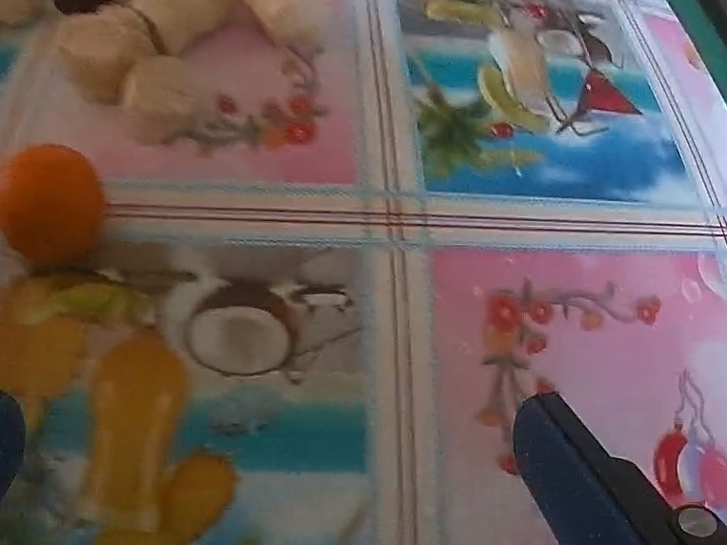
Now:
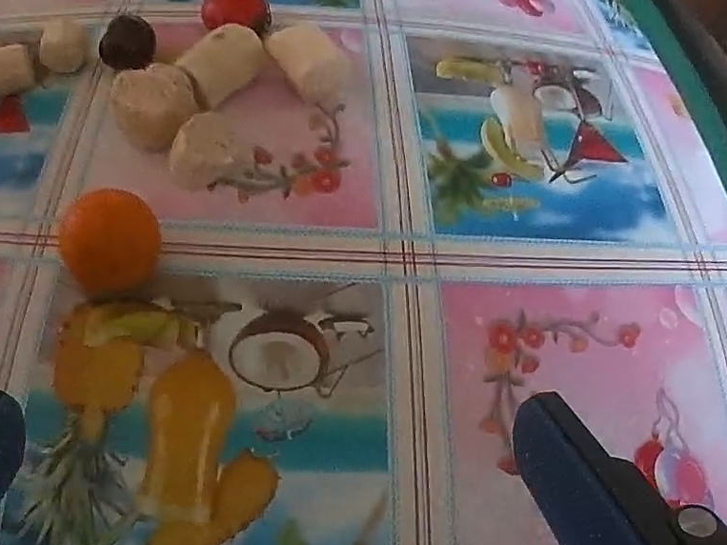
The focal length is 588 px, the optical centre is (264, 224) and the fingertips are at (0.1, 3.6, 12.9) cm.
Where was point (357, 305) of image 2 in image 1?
[334, 274]
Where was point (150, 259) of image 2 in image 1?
[93, 223]
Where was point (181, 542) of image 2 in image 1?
out of view
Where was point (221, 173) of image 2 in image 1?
[179, 125]
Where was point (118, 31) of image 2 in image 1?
out of view
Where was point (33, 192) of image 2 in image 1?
out of view
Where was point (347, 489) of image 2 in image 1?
[319, 492]
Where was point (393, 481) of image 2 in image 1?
[373, 483]
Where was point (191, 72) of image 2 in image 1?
[148, 15]
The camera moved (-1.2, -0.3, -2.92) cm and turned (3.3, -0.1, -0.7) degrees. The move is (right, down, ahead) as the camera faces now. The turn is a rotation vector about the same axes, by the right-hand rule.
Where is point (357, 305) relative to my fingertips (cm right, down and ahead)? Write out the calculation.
Same point in image 1: (334, 274)
Lens distortion: too large to triangulate
Depth ≈ 20.6 cm
Right of the camera = (x - centre x) * depth / focal length = (357 - 264) * 20.6 / 588 = 3.3 cm
Down from the camera = (y - centre y) * depth / focal length = (305 - 224) * 20.6 / 588 = 2.8 cm
From the fingertips = (right, down, depth) - fingertips = (3.3, 2.8, 20.6) - (0.1, 3.6, 12.9) = (3.2, -0.8, 7.7) cm
Between the fingers? no
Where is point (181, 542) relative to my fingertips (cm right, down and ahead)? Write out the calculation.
Same point in image 1: out of view, so can't triangulate
Depth ≈ 15.7 cm
Right of the camera ≈ -2.5 cm
Down from the camera ≈ 9.6 cm
From the fingertips = (right, down, depth) - fingertips = (-2.5, 9.6, 15.7) - (0.1, 3.6, 12.9) = (-2.6, 6.0, 2.8) cm
Between the fingers? no
